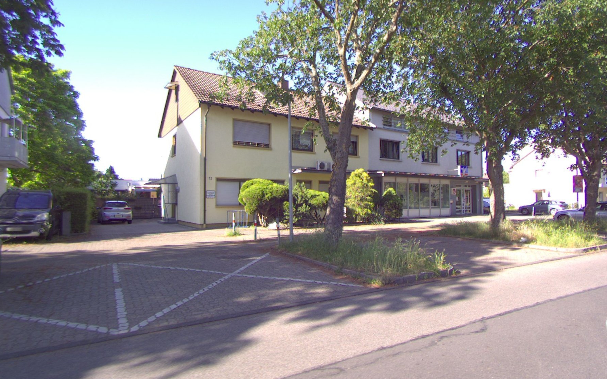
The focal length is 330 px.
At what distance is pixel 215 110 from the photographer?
55.2 ft

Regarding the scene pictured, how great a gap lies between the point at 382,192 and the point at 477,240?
8798 mm

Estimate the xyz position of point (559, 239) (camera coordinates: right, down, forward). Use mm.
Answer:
(7834, 1465, 10340)

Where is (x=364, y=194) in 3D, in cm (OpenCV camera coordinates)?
(333, 25, 1842)

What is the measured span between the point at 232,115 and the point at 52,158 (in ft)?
53.2

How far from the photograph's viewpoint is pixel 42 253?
8.54 metres

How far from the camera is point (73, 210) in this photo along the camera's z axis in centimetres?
1352

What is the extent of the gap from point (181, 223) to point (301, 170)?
7.21m

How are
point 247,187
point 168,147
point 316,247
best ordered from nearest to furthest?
point 316,247 < point 247,187 < point 168,147

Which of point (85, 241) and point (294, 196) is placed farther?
point (294, 196)

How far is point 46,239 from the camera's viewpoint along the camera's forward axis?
11013 millimetres

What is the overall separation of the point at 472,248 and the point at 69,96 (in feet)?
100

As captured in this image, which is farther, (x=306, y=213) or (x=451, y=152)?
(x=451, y=152)

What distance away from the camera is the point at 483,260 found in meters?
8.34

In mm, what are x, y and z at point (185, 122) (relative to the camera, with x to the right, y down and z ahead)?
(-6469, -3534, 18269)

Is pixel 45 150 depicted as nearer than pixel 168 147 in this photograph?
No

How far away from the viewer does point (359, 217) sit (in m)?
19.4

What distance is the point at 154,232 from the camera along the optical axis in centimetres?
1346

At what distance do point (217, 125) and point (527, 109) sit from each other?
1359 cm

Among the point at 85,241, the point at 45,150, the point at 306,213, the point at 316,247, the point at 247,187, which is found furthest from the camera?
the point at 45,150

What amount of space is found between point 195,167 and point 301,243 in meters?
9.42

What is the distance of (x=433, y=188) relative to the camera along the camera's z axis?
28786 mm

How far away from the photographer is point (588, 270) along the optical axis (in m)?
7.08
